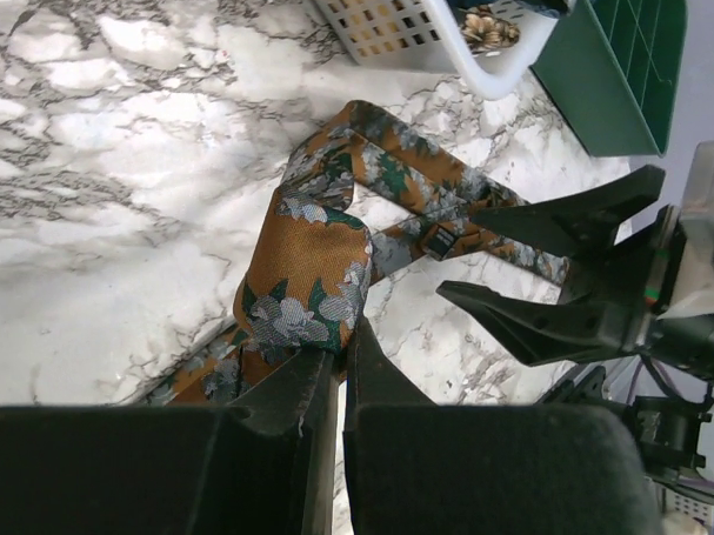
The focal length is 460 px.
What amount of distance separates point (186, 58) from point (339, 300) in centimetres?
19.3

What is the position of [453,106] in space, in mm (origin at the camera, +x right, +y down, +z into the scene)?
(84, -140, 398)

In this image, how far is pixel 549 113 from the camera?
20.57 inches

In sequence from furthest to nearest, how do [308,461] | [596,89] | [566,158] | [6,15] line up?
[566,158] > [596,89] > [6,15] > [308,461]

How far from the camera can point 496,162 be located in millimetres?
450

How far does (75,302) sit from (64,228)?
0.111 ft

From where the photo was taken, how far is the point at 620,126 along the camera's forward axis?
51.8 cm

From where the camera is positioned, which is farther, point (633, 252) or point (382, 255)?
point (382, 255)

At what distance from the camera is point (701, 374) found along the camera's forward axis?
254 millimetres

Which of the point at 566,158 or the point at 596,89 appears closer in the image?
the point at 596,89

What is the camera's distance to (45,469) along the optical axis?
31 mm

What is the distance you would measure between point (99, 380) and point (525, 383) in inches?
17.06

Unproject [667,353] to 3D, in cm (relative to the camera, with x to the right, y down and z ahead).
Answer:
(17.3, 4.8, 25.1)

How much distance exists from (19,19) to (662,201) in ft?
2.647

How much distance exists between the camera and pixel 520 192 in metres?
0.484

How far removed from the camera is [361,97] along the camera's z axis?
0.325 m

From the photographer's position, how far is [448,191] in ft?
1.276

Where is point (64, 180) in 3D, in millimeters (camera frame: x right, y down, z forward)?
(-131, -39, 207)

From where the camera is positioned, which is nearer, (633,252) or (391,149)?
(633,252)

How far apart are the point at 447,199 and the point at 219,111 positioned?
20.3 cm

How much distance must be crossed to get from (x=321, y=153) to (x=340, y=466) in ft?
0.711

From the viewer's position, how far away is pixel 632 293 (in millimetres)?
229

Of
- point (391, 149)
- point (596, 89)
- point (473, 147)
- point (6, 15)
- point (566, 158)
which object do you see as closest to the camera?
point (6, 15)
